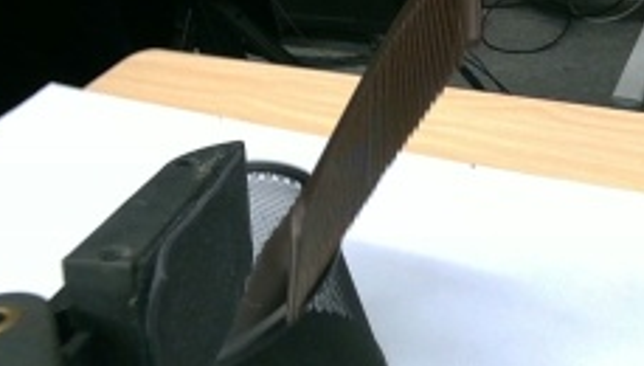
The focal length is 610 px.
[request] Give me the depth of the spot at pixel (127, 119).
[reply] Roughly 0.490 m
[request] distance from camera to the spot at pixel (122, 237)?
[reply] Roughly 0.073 m
[request] What's the depth of the spot at pixel (82, 175) in this frame?
[reply] Roughly 0.446 m
[request] What depth would a depth sensor at the camera report for the spot at pixel (147, 77)?
[reply] Roughly 0.578 m
[request] Kindly provide the distance between the spot at pixel (127, 119) and the spot at pixel (147, 77).
[reply] Roughly 0.100 m
[request] What's the range from the camera to the spot at pixel (338, 260)?
[reply] Roughly 0.218 m
[request] Let me know the depth of the spot at pixel (636, 164).
[reply] Roughly 0.339 m
[request] depth of the spot at pixel (167, 209)
[reply] Roughly 0.079 m
